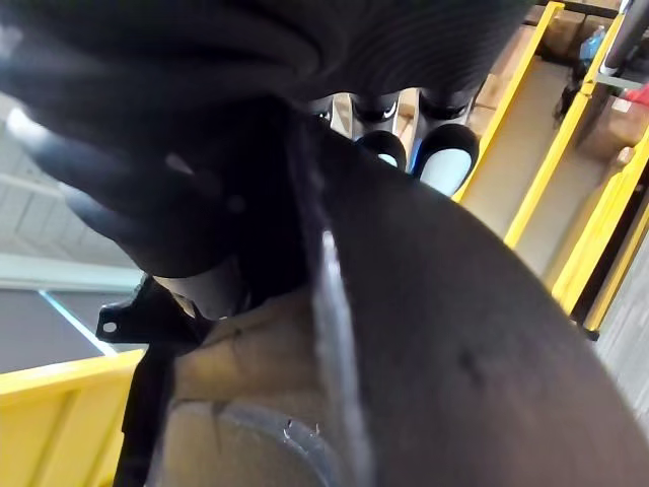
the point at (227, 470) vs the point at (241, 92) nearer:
the point at (241, 92)
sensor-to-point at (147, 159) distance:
41 millimeters
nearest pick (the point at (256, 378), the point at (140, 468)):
the point at (256, 378)
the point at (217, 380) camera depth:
71 millimeters
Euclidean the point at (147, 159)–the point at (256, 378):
48 millimeters
